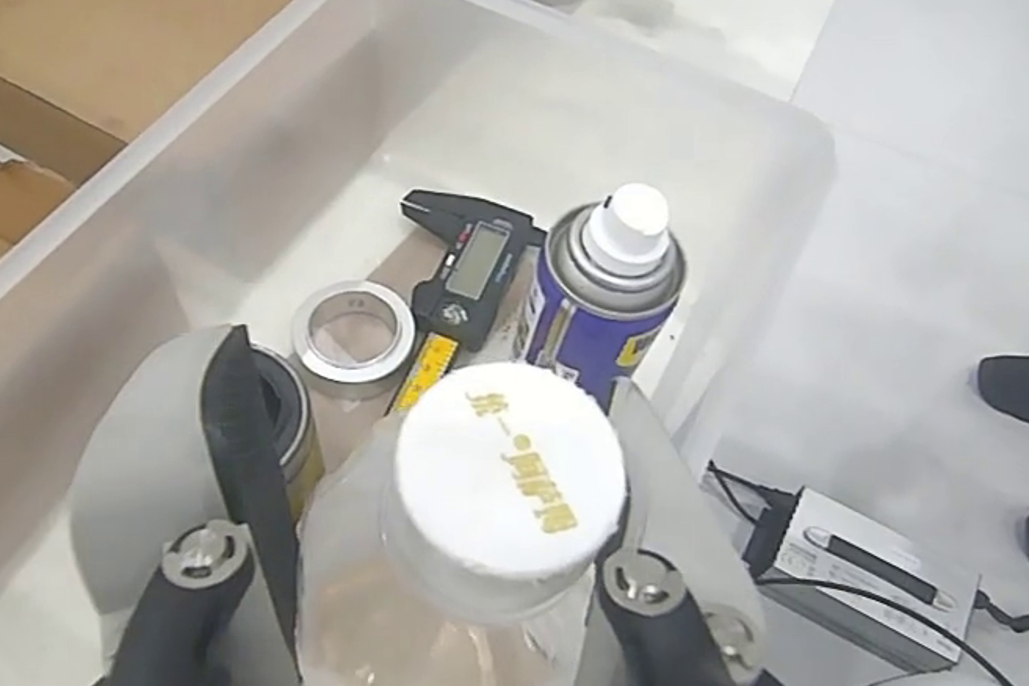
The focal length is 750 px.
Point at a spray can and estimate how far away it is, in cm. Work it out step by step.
Position in the image: (613, 265)
Opposite edges: (544, 247), (666, 319)
Span in pixels = sqrt((666 - 544)^2 + (319 - 247)^2) = 142 px
Actual span ≈ 4.1 cm
Distance = focal length * actual span / span in pixels = 750 * 4.1 / 142 = 21.7 cm
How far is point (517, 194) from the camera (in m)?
0.352
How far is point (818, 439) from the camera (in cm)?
109.6
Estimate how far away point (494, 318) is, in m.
0.322
